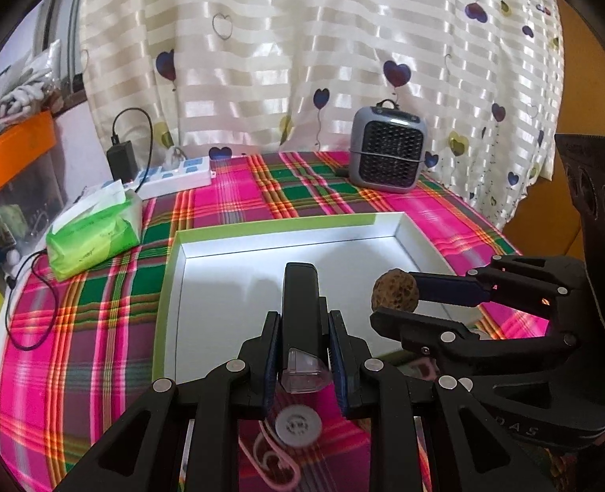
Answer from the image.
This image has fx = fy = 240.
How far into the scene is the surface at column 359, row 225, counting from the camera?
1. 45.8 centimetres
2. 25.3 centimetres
2
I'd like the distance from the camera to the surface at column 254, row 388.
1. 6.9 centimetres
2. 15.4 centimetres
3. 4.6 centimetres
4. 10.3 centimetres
1
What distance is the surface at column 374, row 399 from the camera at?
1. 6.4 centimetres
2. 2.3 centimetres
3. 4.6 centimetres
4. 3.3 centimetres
1
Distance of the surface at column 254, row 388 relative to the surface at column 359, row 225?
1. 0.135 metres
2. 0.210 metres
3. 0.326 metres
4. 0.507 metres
2
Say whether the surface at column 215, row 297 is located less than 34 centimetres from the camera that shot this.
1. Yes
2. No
1
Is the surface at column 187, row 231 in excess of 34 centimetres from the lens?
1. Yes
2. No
2
